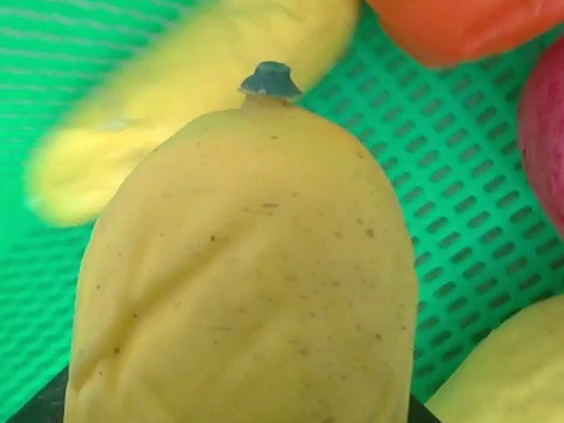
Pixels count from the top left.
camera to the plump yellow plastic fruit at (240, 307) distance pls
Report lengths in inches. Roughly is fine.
3

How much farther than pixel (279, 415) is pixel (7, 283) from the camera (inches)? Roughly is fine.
6

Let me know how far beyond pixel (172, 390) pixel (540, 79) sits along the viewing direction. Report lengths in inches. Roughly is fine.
3

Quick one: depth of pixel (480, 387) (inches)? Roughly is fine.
7

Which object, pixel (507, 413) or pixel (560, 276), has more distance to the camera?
pixel (560, 276)

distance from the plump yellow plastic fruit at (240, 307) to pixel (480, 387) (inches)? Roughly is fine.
5

